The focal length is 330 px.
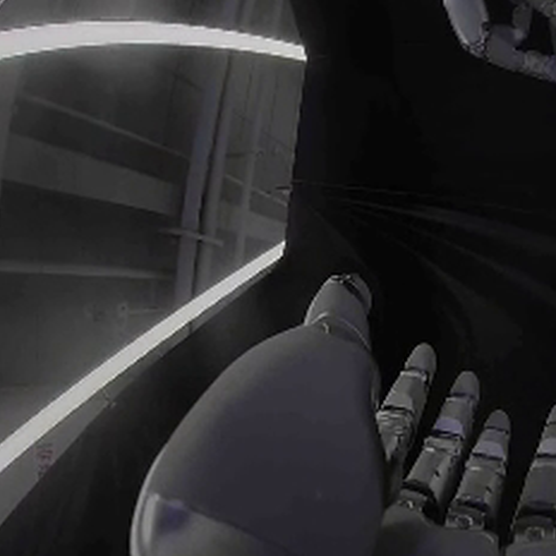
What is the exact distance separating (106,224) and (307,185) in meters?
1.442

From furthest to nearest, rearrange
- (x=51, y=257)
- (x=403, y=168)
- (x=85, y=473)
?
(x=51, y=257)
(x=403, y=168)
(x=85, y=473)

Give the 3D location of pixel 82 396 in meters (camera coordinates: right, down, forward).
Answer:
(-0.881, 0.399, 1.282)

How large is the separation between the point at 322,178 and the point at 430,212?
59.2cm

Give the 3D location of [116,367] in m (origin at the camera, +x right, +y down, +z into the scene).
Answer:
(-0.776, 0.325, 1.433)

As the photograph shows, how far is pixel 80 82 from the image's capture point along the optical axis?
1828 millimetres

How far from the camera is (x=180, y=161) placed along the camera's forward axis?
8.352 ft

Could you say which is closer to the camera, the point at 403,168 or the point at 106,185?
the point at 403,168

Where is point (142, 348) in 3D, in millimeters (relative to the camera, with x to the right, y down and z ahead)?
(-687, 272, 1559)

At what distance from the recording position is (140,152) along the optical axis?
2.271 m

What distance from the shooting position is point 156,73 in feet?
7.429

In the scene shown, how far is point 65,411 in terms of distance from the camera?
121.8cm

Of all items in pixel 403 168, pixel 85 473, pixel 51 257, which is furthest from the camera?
pixel 51 257

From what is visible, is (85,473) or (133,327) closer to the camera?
(85,473)

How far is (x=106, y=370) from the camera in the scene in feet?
4.542

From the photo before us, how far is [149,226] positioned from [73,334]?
2.775 feet

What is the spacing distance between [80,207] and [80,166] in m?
0.218

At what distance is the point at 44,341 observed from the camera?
188.6 centimetres

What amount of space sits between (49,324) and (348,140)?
81.11 inches

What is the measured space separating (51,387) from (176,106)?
6.235 ft

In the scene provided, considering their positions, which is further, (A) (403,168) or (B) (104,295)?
(B) (104,295)

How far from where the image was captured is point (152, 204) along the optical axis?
2.353 metres

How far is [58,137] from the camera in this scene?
1.789 meters
